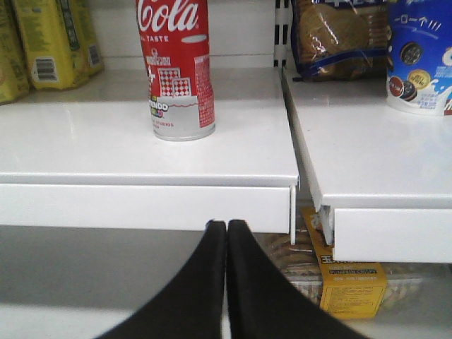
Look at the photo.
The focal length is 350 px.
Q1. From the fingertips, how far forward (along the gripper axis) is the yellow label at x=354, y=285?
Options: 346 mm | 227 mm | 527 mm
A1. 227 mm

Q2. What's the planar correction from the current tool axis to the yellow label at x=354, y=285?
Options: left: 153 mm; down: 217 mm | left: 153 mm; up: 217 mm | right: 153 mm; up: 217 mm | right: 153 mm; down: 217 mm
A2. right: 153 mm; down: 217 mm

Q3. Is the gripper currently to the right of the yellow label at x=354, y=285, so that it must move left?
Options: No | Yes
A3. No

